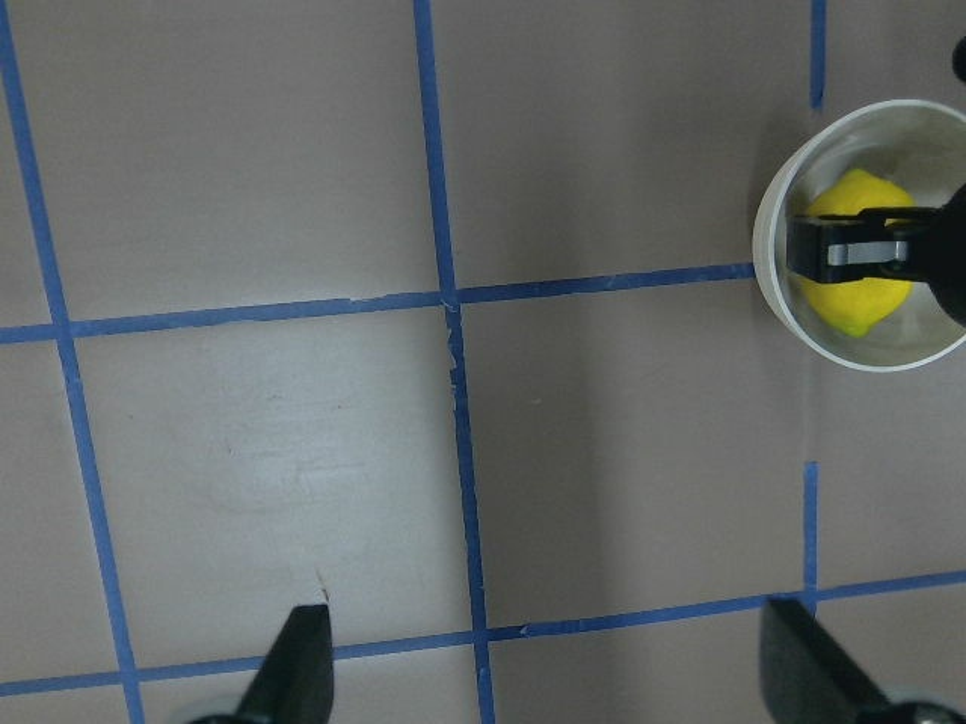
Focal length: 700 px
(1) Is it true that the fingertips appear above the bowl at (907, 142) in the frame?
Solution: no
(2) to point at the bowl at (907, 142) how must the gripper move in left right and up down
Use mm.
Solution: 233 millimetres right / 159 millimetres up
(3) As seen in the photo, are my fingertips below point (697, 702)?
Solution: no
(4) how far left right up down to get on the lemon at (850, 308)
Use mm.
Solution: 202 millimetres right / 62 millimetres up
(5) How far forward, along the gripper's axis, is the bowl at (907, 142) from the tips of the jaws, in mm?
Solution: 273 millimetres
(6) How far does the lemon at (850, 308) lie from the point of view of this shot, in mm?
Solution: 417 millimetres
